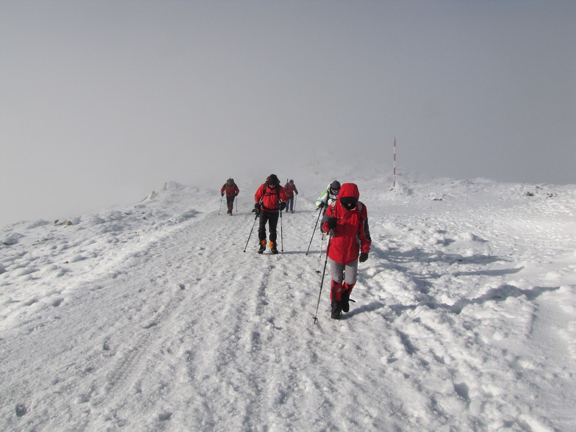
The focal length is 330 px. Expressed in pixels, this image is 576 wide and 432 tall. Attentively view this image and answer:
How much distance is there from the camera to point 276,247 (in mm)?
9711

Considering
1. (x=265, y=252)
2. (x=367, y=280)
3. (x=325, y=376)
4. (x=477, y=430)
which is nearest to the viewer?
(x=477, y=430)

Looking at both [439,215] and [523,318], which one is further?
[439,215]

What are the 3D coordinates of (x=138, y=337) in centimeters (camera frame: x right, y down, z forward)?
(-217, 176, 484)

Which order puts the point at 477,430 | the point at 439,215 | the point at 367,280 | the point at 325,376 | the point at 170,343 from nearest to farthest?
1. the point at 477,430
2. the point at 325,376
3. the point at 170,343
4. the point at 367,280
5. the point at 439,215

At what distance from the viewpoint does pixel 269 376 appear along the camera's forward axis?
3.93m

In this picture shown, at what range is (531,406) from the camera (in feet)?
10.5

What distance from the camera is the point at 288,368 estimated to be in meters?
4.10

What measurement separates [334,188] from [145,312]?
5.97 metres

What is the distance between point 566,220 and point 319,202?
991 cm

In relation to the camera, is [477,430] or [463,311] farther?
[463,311]

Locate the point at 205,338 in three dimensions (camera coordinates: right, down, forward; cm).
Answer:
(-118, 175, 476)

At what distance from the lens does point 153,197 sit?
29.0 metres

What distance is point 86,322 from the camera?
211 inches

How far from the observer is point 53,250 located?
11.2m

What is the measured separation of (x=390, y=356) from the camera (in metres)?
4.34

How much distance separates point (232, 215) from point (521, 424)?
15739 mm

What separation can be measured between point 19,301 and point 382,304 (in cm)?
712

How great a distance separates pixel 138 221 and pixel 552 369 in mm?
16309

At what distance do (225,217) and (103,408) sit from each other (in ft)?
45.5

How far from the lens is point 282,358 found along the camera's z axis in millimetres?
4340

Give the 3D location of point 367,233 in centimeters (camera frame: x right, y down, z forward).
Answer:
(129, 28, 540)

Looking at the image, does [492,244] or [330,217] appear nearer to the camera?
[330,217]
